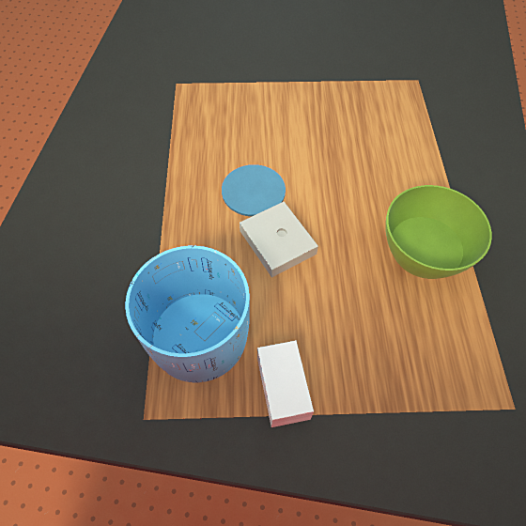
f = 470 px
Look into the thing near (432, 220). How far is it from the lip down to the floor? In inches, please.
1.7 in
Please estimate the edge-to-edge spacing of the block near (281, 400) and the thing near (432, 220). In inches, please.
6.1 in
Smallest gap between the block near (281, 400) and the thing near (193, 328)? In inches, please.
0.6 in
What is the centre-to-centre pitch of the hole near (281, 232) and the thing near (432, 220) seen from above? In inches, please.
7.0 in
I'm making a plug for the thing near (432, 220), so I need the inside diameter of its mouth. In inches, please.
4.5 in
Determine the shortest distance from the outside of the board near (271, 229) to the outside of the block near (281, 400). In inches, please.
3.8 in
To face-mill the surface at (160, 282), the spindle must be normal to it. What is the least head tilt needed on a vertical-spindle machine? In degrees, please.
88°
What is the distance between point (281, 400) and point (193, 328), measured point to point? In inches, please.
5.3 in
